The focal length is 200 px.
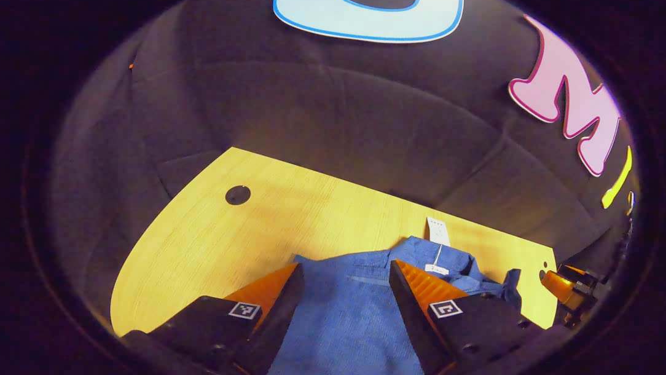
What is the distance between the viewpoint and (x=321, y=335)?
0.196m

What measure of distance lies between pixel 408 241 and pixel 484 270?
9.10 inches

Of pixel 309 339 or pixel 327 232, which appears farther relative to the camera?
pixel 327 232

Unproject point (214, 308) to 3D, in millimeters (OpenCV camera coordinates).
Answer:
(-59, 64, 65)

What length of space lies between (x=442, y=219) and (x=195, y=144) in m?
0.678

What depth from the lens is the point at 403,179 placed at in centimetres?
37.5

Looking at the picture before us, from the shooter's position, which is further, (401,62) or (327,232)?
(327,232)

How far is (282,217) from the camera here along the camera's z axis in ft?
1.230

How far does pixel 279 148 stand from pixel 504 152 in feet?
1.436

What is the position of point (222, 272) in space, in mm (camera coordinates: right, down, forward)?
(-196, 162, 276)

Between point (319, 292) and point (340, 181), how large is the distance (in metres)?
0.268

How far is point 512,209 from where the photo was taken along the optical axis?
0.321m

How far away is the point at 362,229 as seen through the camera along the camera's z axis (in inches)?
14.66

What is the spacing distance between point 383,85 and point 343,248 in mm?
311

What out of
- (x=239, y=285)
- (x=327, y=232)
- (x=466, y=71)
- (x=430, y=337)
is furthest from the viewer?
(x=327, y=232)

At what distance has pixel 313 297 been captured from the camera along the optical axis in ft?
0.793

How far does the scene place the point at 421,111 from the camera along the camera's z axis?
0.251 metres

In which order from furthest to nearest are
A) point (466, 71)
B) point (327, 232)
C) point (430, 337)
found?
point (327, 232) > point (466, 71) > point (430, 337)

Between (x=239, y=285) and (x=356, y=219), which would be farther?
(x=356, y=219)

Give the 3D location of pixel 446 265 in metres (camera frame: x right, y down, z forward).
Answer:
(0.205, 0.157, 0.286)

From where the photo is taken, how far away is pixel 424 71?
0.653 ft

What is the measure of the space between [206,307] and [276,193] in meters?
0.355

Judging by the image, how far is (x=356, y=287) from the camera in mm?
267
